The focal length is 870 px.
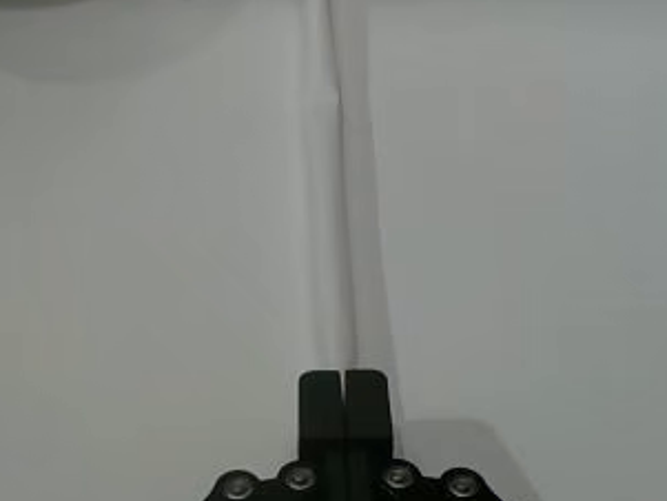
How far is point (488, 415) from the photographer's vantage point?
0.18m

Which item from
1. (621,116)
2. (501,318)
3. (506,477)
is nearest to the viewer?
(506,477)

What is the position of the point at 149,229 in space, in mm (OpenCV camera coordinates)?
(-44, -5, 206)

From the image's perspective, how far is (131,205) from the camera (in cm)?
21.0

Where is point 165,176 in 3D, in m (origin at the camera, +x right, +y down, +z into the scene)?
(-0.042, -0.019, 0.215)

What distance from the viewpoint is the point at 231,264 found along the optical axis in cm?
20.2

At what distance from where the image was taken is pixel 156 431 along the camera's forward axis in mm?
177

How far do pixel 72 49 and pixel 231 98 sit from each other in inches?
1.94

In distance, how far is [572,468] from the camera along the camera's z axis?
17.9 centimetres

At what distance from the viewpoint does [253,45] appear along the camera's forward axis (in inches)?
9.60

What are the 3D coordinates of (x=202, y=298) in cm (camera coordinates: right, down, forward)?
(-3.0, 1.1, 19.6)

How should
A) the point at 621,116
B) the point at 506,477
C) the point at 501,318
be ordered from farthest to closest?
the point at 621,116 → the point at 501,318 → the point at 506,477

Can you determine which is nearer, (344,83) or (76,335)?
(76,335)

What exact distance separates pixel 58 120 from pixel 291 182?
0.06 metres

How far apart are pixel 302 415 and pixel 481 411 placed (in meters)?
0.04

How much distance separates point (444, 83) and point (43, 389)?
5.18 inches

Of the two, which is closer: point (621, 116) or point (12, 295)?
point (12, 295)

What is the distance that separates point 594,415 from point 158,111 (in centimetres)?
13.0

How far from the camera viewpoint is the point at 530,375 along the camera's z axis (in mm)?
190

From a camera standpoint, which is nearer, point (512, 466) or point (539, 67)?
point (512, 466)

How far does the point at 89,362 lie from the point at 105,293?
0.057ft

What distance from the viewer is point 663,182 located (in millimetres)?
224

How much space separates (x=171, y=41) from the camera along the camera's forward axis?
24.3 centimetres
